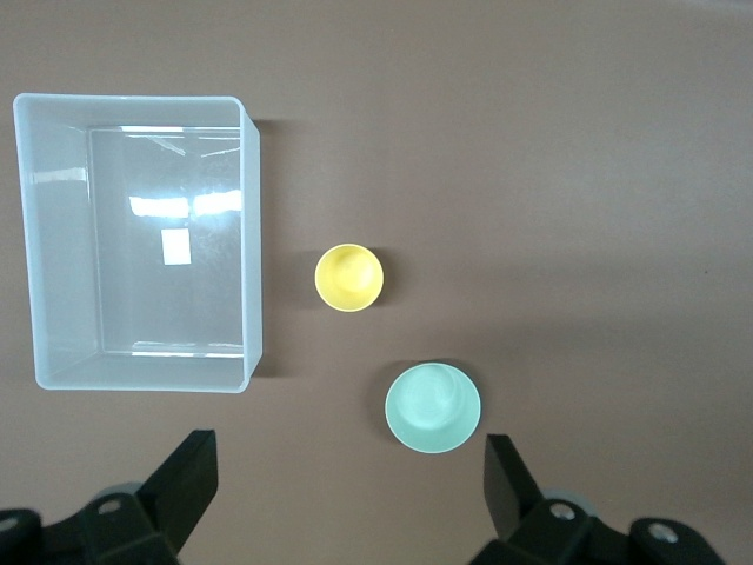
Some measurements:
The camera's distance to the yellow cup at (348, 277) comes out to fifty-nine centimetres.
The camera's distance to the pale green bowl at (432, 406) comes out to sixty-two centimetres.
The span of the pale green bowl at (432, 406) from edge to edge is twelve centimetres.
